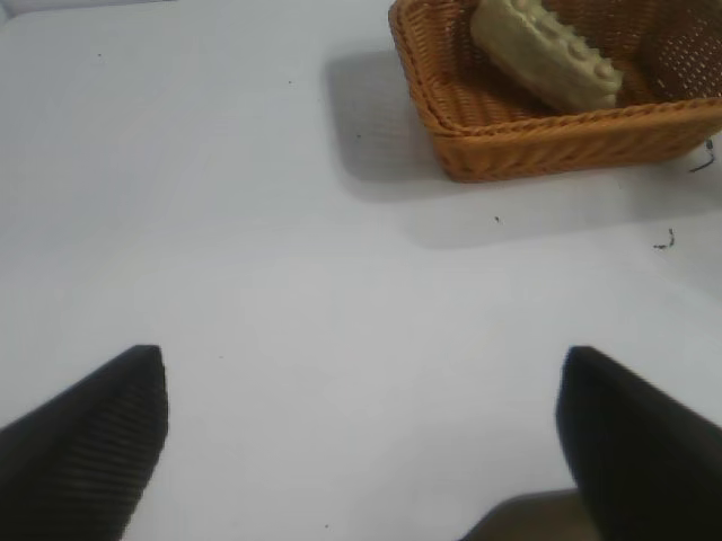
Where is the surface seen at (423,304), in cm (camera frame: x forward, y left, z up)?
(38.1, -3.6, -3.2)

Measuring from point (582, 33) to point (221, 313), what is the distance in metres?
0.394

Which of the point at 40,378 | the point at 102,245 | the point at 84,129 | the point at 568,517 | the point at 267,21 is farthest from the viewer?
the point at 267,21

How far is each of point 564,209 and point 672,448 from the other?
36.4 cm

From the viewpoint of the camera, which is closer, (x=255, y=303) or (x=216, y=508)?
(x=216, y=508)

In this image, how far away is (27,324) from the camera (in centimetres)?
37.9

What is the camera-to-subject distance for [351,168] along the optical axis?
0.456 meters

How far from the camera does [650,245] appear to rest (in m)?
0.410

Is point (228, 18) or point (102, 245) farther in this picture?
point (228, 18)

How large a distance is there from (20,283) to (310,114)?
252 mm

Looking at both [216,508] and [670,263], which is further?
[670,263]

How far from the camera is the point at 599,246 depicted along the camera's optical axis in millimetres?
409

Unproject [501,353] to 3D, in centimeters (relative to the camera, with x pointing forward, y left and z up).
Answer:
(35.9, -8.2, -6.0)

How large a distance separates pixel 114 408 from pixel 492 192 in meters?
0.371

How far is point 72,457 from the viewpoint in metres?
0.087

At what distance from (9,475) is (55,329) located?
341 mm

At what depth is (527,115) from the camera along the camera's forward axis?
48.0cm

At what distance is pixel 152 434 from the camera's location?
11.6 cm

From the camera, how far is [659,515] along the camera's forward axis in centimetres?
8.8

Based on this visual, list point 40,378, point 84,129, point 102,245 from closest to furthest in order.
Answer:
point 40,378 → point 102,245 → point 84,129

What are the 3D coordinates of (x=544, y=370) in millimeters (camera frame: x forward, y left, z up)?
(353, -106, -69)

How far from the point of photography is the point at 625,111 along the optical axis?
38.1 centimetres

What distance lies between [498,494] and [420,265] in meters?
0.153
